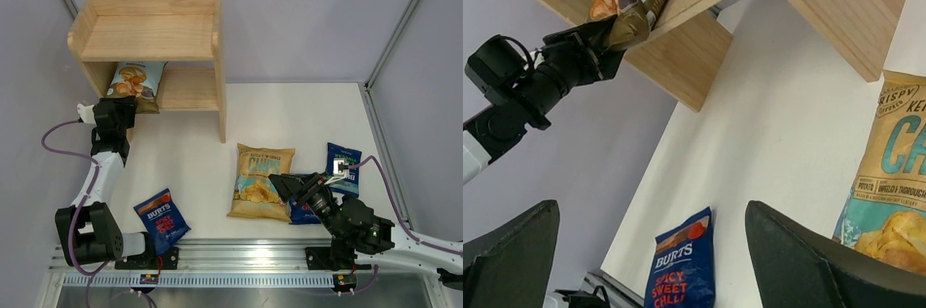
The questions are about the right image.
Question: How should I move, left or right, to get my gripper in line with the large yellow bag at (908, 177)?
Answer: right

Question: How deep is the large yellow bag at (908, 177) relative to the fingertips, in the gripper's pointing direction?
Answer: 0.097 metres

